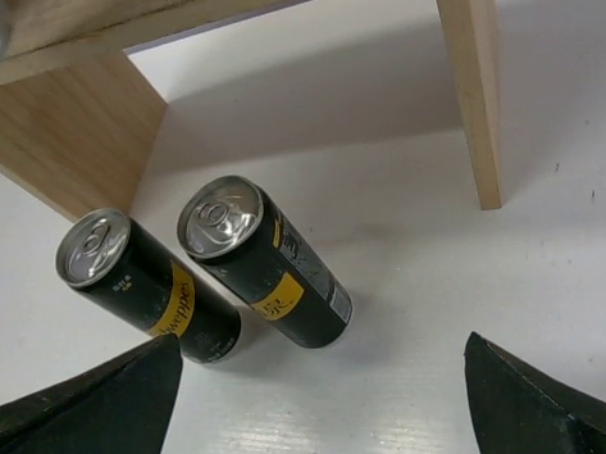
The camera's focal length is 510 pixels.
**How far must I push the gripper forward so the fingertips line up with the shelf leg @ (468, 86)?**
Roughly 7.5 inches ahead of the tips.

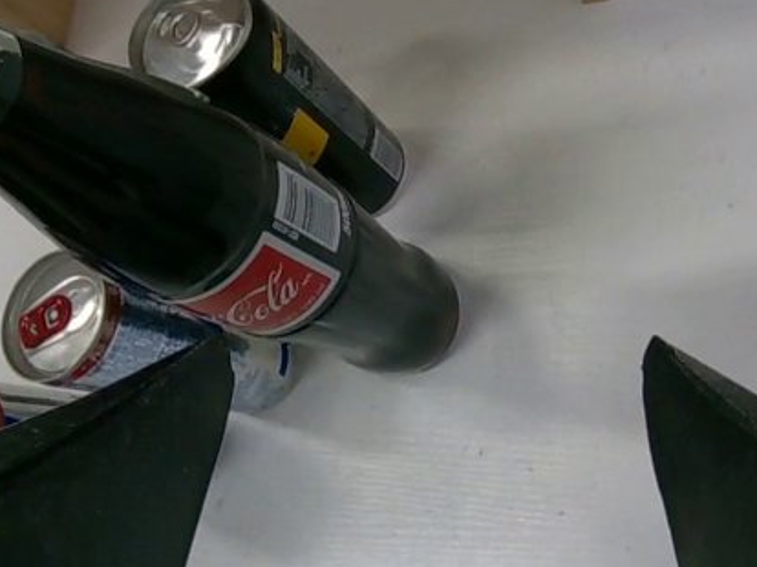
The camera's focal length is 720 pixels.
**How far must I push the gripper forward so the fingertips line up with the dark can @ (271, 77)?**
Roughly 5.9 inches ahead of the tips.

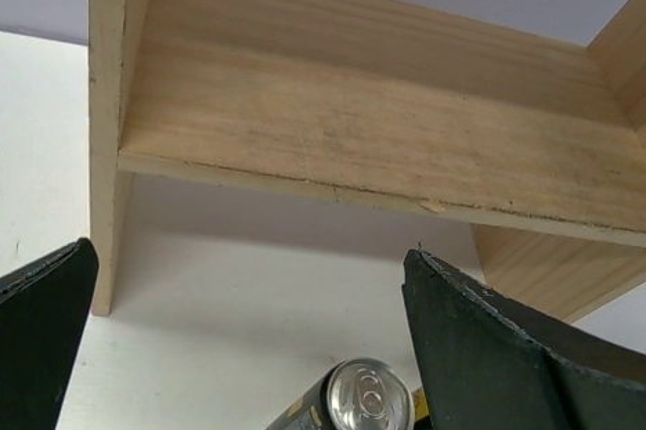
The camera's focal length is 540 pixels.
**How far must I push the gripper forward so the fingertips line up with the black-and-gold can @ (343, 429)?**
Roughly 0.3 inches ahead of the tips.

